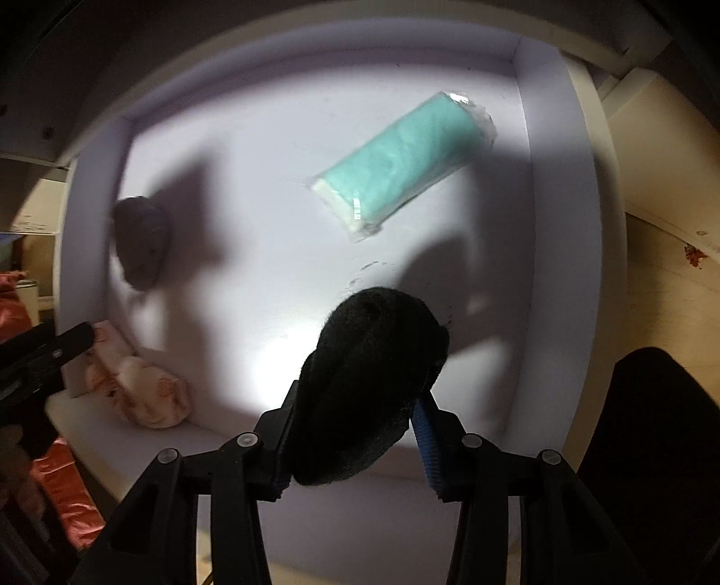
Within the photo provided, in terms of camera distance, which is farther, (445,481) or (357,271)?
(357,271)

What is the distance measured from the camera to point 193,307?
9.64 inches

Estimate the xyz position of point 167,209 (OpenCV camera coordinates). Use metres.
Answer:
(-0.215, -0.114, 0.241)

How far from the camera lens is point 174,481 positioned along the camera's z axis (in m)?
0.049

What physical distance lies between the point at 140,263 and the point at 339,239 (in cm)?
21.9

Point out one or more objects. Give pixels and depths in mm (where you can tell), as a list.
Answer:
- fuzzy black sock (369, 387): 84 mm
- mint-green pack (401, 167)

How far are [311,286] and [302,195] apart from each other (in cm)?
7.7

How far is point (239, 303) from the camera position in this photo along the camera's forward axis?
0.234 metres

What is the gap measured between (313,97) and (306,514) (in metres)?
0.354

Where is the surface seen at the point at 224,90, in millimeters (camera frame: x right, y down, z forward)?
(-156, -256, 215)

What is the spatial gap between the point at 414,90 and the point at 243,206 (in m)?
0.188

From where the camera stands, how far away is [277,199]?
8.53 inches

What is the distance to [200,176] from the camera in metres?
0.230

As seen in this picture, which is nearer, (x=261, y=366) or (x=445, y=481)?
(x=445, y=481)

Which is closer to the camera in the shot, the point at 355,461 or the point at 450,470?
the point at 450,470

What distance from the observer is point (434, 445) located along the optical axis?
0.074 meters

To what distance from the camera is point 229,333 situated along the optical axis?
0.785 feet

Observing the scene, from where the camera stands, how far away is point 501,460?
0.062 meters
